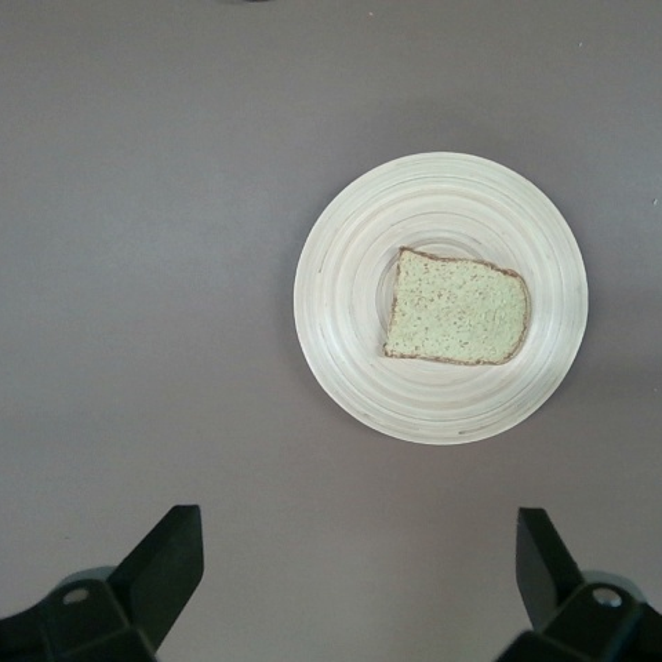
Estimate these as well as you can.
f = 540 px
To nudge the bread at (461, 311) with the gripper, which way should the gripper head, left or right, from the camera's view? Answer in JSON.
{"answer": "right"}

To get the bread at (461, 311) out of the picture by the longest sideways route, do I slide it left or right? Answer in JSON.
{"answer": "left"}

